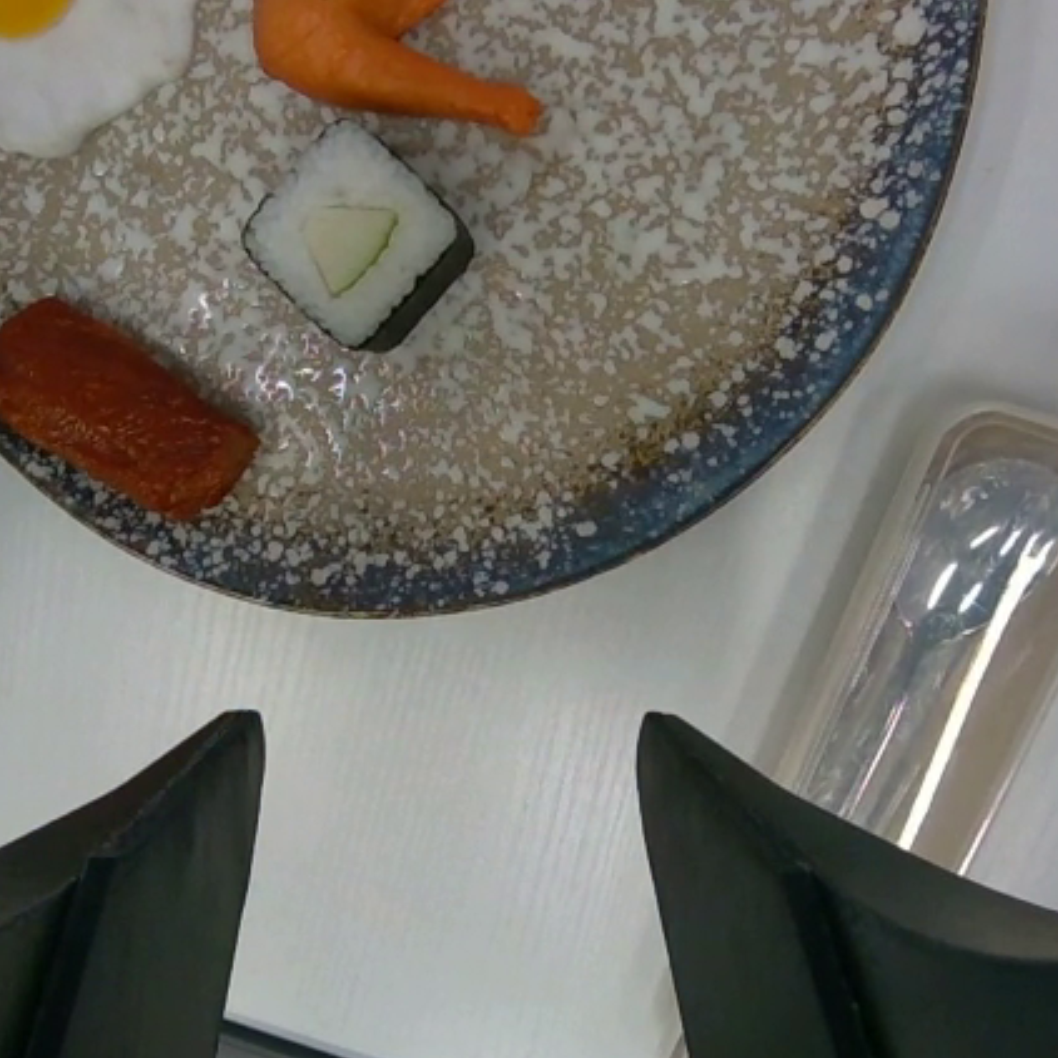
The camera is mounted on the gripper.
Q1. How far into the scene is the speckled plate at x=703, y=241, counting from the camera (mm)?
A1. It's roughly 235mm from the lens.

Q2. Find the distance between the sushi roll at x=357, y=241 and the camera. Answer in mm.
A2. Roughly 226mm.

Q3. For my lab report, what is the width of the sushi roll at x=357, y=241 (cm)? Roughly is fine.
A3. My estimate is 4cm.

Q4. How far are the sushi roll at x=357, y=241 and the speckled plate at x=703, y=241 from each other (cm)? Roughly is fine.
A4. It comes to 8cm.

